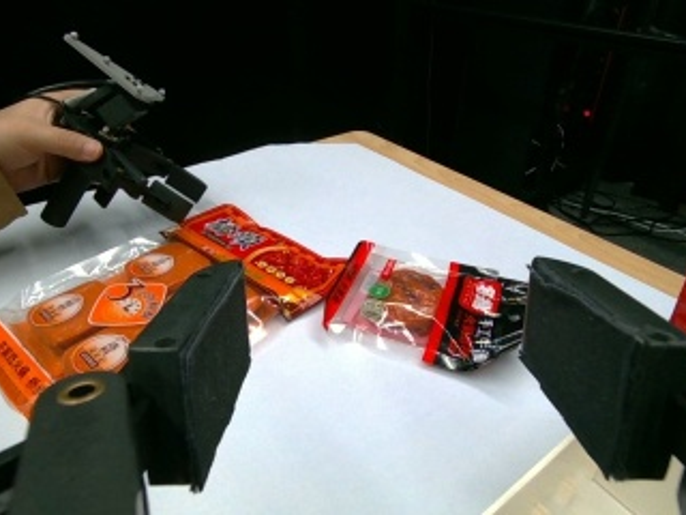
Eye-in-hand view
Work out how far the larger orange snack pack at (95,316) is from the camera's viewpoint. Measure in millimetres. From where the picture was taken, the larger orange snack pack at (95,316) is about 343 mm away.
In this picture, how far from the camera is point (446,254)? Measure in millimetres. From the viewpoint of this photo, point (446,254) is 453 mm away.
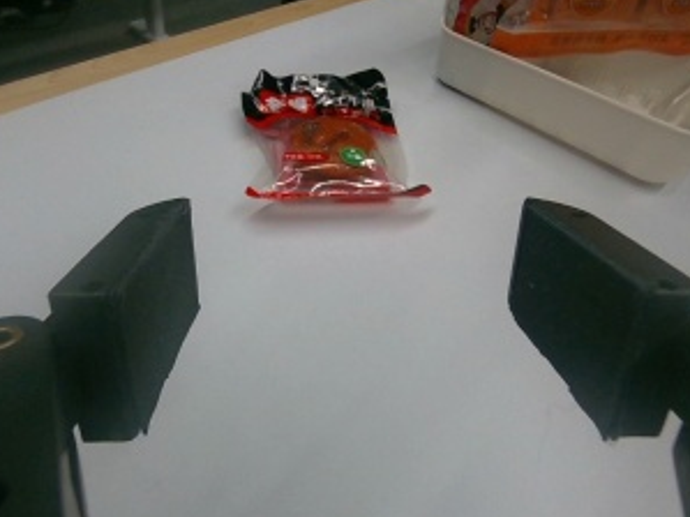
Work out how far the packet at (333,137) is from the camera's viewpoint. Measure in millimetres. From where the picture was taken, the packet at (333,137) is about 340 mm away.
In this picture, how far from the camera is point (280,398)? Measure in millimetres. From the viewpoint of this photo, point (280,398) is 231 mm away.
